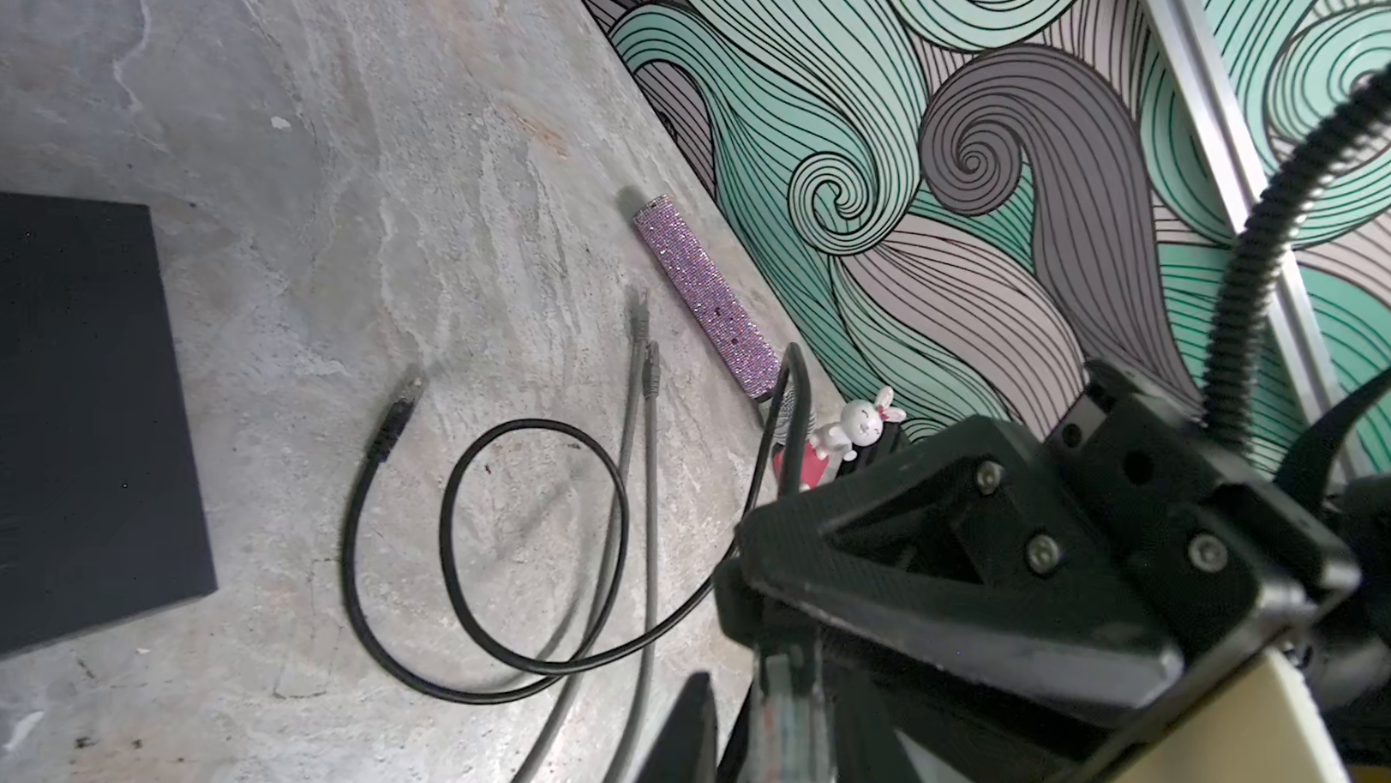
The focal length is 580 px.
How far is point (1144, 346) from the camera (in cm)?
59.6
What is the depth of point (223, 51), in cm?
31.5
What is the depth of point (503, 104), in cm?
44.4
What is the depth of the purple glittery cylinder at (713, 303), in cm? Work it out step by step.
Actual size ≈ 18.4 cm
Edge pixels: (647, 205), (772, 390)
Apparent size = √((772 − 647)² + (390 − 205)²) = 223 px
Distance = focal length × actual size / apparent size = 580 × 18.4 / 223 = 47.9 cm
